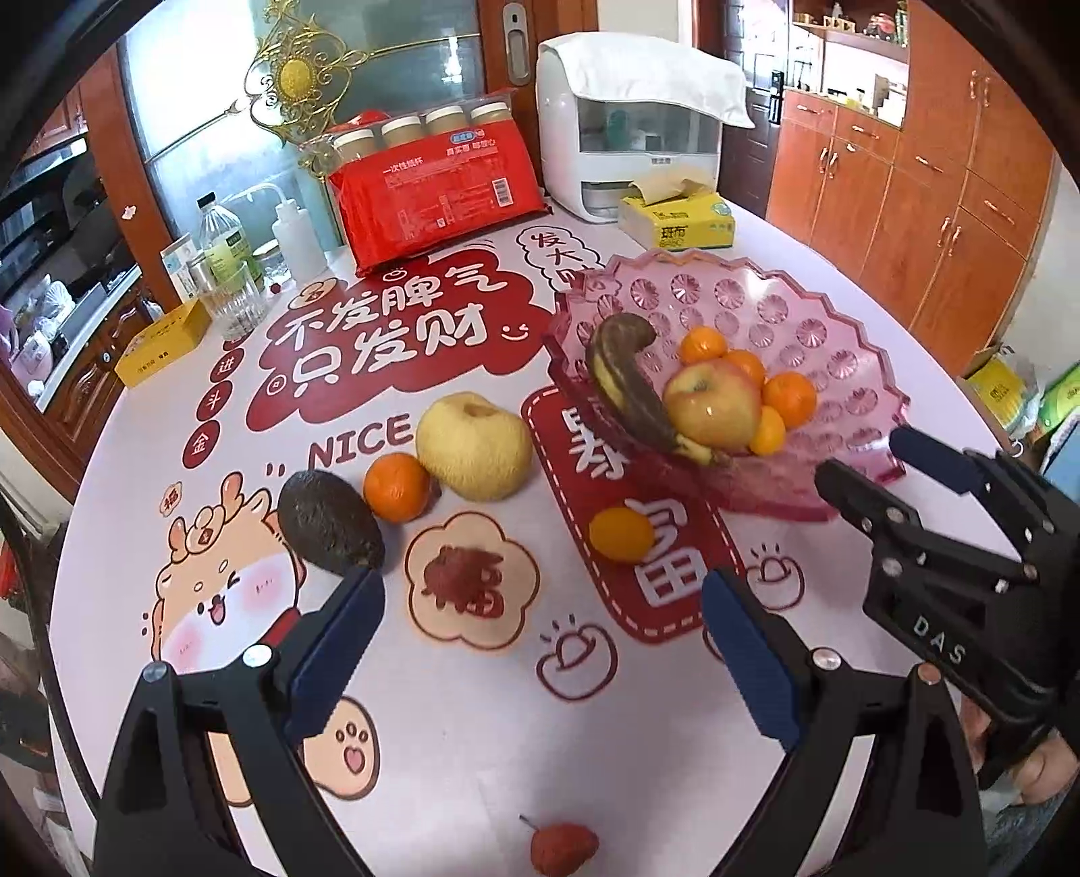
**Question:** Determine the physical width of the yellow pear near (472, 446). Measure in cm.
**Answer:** Close to 7.2 centimetres.

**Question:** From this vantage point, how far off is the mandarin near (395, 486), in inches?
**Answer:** Close to 9.5 inches.

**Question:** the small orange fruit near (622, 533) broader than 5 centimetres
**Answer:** No.

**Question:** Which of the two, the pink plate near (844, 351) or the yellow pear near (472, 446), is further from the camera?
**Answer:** The farther one is the pink plate.

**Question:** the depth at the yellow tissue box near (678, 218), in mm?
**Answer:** I'd say 433 millimetres.

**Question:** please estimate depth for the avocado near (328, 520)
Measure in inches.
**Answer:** Close to 8.4 inches.

